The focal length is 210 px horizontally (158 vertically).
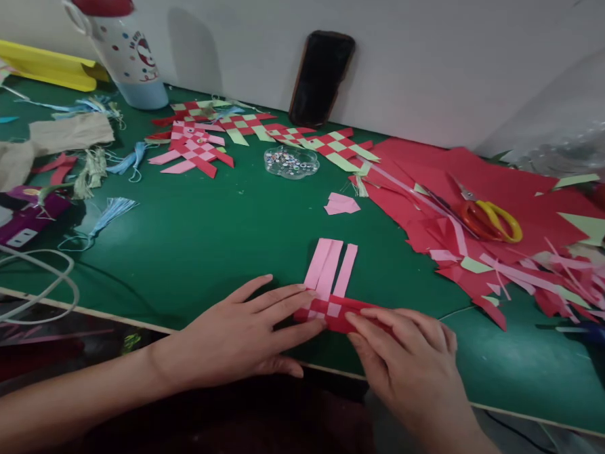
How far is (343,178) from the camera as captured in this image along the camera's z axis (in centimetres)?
39.5

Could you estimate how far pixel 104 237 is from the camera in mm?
248

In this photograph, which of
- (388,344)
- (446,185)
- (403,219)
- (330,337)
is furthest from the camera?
(446,185)

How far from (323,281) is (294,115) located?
434 millimetres

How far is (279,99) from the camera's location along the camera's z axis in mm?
456

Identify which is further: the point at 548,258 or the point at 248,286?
the point at 548,258

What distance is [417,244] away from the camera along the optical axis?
1.119 ft

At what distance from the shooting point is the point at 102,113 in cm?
35.0

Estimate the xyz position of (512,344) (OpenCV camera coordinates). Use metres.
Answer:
(0.259, 0.194, 0.291)

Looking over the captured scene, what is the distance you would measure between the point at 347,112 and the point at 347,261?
42.2 cm

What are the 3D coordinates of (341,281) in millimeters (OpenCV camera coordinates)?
(50, 95, 281)

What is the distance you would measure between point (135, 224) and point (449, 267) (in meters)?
0.449

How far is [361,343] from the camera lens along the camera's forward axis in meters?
0.218

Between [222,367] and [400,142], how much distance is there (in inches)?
22.88

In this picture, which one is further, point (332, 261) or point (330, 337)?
point (332, 261)

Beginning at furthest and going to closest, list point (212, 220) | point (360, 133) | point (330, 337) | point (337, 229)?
1. point (360, 133)
2. point (337, 229)
3. point (212, 220)
4. point (330, 337)

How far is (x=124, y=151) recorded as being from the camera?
1.078 ft

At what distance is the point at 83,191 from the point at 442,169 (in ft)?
2.030

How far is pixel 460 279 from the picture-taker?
0.324 metres

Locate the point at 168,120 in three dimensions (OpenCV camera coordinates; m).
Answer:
(-0.261, -0.270, 0.388)

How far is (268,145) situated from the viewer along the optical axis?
40.6cm

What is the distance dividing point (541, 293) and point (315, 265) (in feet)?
1.100
